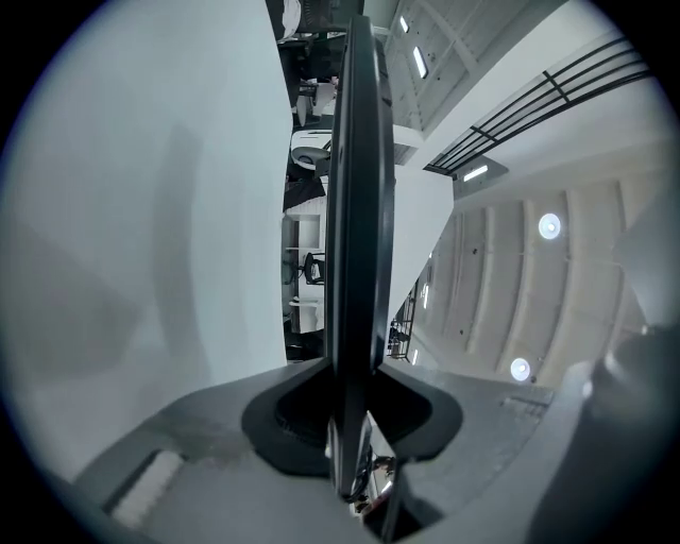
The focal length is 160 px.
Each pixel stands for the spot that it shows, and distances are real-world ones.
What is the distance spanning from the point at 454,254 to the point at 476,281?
1484 mm

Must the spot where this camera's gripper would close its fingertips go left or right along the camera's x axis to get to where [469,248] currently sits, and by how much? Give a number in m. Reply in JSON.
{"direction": "right", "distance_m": 4.580}

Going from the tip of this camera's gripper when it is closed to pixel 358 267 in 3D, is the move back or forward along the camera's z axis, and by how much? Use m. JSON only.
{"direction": "back", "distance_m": 0.028}

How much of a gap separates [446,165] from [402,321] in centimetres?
466.2

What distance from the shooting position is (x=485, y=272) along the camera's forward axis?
4.364 m

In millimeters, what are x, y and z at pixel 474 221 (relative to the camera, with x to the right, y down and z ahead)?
(4682, -1963, 4681)

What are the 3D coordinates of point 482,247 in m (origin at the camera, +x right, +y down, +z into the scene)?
(4.724, -0.988, 4.425)

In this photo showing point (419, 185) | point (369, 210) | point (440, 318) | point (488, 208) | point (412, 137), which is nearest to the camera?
point (369, 210)

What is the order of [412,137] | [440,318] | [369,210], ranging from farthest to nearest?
[440,318] → [412,137] → [369,210]

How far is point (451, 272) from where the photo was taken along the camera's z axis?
232.15 inches

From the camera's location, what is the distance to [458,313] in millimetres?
5372

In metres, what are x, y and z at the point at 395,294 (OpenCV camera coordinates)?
(1.130, 0.418, 3.413)

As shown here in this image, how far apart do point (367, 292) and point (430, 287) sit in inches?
318.81

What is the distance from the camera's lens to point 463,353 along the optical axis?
188.14 inches

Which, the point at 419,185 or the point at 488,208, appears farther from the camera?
the point at 488,208

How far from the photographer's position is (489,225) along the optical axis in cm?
411.3

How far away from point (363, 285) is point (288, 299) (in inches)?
118.17

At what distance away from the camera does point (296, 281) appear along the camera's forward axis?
126.14 inches

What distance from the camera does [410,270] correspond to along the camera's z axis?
3.330 metres

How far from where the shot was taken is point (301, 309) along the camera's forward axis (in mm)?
3300

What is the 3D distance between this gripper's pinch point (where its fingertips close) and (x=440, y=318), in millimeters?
7699

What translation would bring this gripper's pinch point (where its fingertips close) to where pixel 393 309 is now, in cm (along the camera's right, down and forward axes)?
(110.2, 71.0, 336.8)

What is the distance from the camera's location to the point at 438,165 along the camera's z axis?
3006mm

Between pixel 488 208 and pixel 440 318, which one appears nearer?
pixel 488 208

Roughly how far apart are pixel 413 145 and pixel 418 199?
3.680ft

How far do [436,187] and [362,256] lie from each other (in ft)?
13.591

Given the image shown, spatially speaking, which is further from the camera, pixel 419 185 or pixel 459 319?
pixel 459 319
